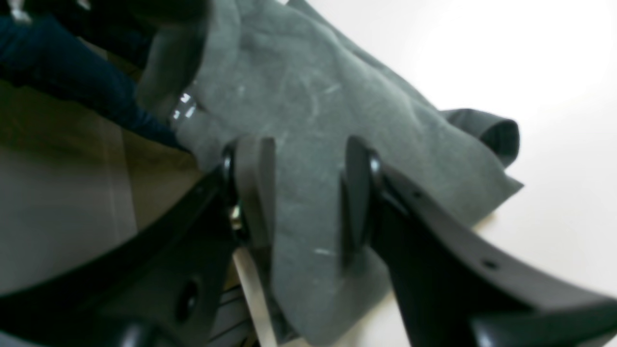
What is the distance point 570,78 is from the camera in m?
0.147

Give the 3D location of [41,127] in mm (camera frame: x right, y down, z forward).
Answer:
(-1214, -209, 1180)

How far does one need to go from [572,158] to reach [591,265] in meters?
0.055

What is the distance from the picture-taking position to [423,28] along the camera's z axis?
182 millimetres

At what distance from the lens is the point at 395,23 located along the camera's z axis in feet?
0.624

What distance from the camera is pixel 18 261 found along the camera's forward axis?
960 millimetres

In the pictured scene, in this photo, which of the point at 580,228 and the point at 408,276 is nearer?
the point at 408,276

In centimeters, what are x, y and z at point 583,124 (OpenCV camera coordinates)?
(14.9, -2.7, 14.2)

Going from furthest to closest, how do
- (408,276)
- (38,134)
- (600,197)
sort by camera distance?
1. (38,134)
2. (600,197)
3. (408,276)

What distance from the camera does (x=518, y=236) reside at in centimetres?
14.5

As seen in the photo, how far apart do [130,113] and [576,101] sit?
3.260 ft

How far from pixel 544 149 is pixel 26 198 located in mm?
1565

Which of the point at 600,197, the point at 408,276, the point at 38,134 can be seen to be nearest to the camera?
the point at 408,276

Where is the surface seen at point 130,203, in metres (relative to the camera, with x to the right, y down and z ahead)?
(-0.951, 0.159, 1.403)

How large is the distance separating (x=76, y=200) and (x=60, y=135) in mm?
324

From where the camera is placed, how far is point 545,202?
0.143m

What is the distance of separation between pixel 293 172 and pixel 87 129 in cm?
169.2

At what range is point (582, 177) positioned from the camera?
138 millimetres

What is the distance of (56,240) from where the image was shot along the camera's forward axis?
108.6 cm

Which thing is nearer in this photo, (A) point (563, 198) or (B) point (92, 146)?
(A) point (563, 198)

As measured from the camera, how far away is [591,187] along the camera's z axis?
13.6 centimetres

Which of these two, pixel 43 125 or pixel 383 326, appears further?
pixel 43 125

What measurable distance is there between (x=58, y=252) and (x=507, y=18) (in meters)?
1.532
